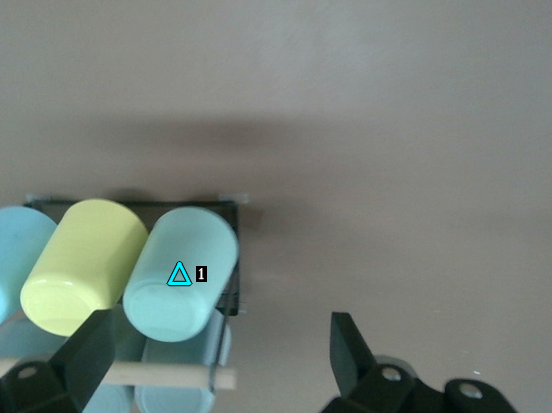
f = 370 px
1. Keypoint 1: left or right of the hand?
Left
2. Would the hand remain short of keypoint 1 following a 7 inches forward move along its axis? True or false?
False
